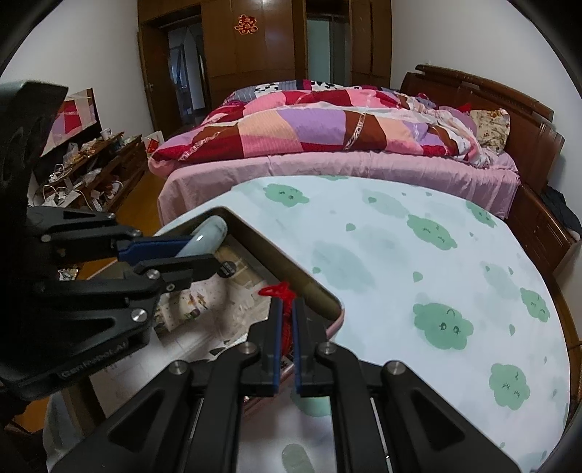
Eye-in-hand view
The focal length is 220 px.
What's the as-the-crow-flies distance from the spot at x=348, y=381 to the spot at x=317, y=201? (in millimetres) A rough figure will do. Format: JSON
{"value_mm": 234}
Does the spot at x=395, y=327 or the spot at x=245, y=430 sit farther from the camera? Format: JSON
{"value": "spot at x=395, y=327"}
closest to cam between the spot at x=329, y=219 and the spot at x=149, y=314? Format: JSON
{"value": "spot at x=149, y=314"}
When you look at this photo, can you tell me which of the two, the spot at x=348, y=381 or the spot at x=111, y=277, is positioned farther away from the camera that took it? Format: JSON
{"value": "spot at x=111, y=277"}
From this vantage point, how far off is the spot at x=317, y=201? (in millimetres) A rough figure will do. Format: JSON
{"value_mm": 271}
